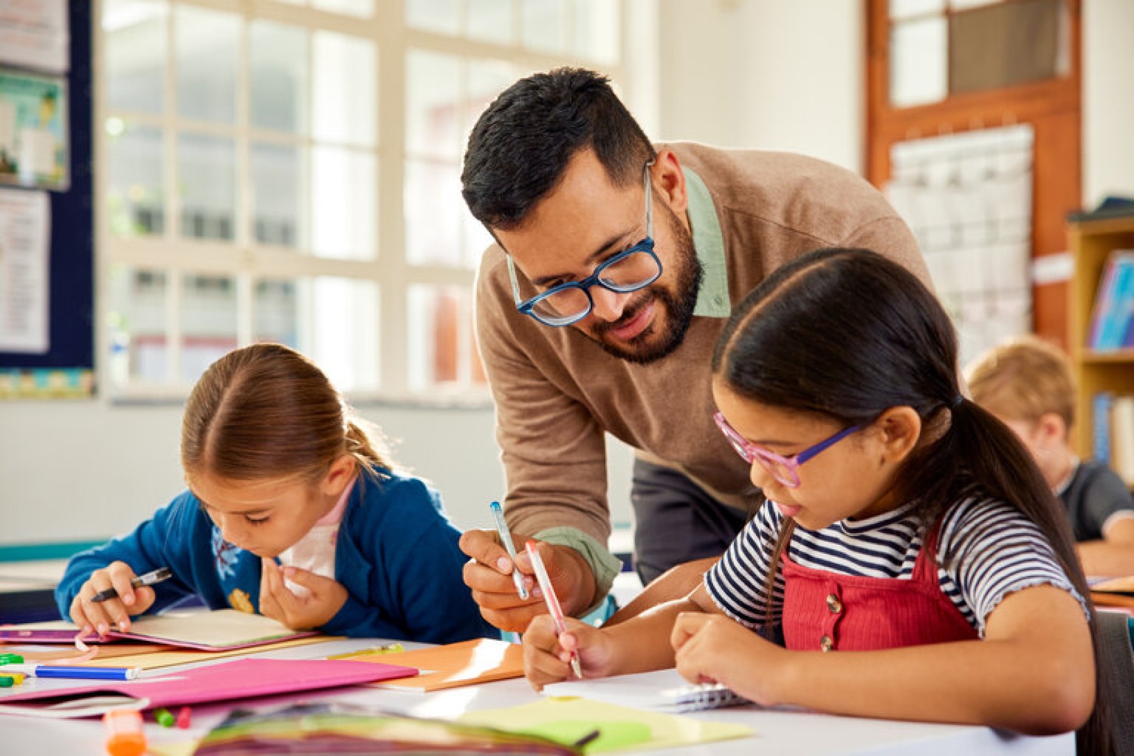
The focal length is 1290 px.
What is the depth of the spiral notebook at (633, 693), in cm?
107.0
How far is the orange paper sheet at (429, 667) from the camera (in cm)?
126.8
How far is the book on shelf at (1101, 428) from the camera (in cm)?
427.0
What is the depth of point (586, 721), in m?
0.935
